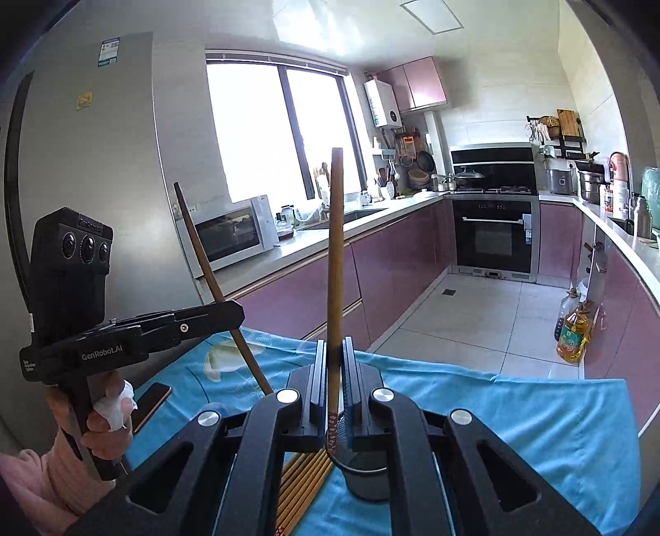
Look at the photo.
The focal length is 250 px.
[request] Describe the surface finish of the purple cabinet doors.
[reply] Smooth and glossy
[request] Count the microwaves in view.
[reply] There is one microwave.
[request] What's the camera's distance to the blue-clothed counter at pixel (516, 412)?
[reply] 0.24m.
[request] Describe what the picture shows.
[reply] In a kitchen with purple cabinets, a black gripper is positioned around an upright chopstick in a dark cup on a blue cloth, with more chopsticks lying nearby and a hand holding another black gripper on the left.
